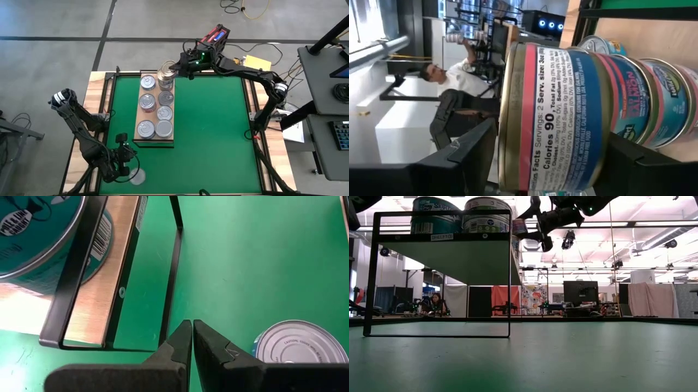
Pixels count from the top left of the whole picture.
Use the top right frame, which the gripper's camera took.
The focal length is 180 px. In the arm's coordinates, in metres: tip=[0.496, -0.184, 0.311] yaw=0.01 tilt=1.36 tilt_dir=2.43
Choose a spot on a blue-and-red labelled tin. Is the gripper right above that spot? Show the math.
Blue-and-red labelled tin: pixel (550, 113)
Spot straight below the gripper: (661, 132)
Offset right in the image ≈ 0.036 m, after correcting for the viewing angle (in raw pixels, the point is left of the landing spot)
Offset up in the image ≈ -0.001 m
Image right, in the arm's axes = (cos(yaw), sin(yaw)) = (cos(0.01), sin(0.01)) = (1.000, 0.010)
Image up, in the arm's axes = (-sin(yaw), cos(yaw)) = (-0.010, 1.000)
Move = offset right × image right + offset up × image up = 0.036 × (1.000, 0.010) + (-0.001) × (-0.010, 1.000) = (0.036, -0.001) m
New position = tip + move = (0.496, -0.184) + (0.036, -0.001) = (0.532, -0.185) m
Length of the move = √(0.036² + (-0.001)²) = 0.036 m
Lined up (within 0.02 m)? 0.036 ≥ 0.02, so no
